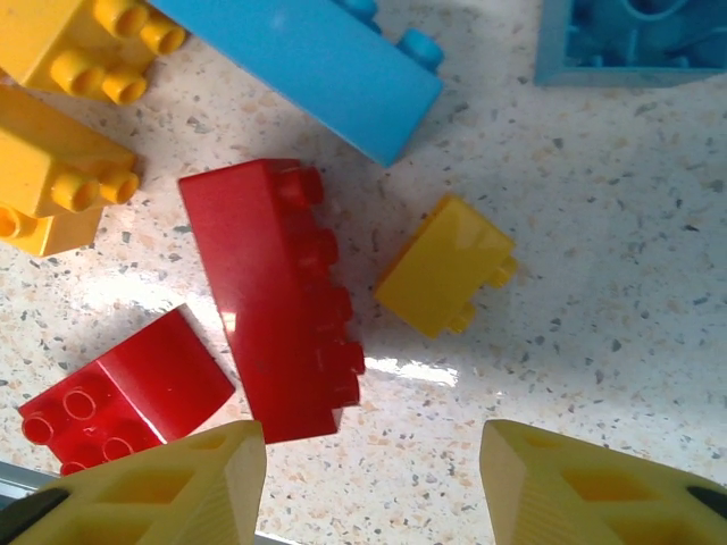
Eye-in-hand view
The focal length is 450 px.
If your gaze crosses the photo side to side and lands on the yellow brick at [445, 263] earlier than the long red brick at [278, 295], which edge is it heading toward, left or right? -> left
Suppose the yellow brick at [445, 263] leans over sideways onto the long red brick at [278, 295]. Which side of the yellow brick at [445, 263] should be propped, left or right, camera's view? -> left
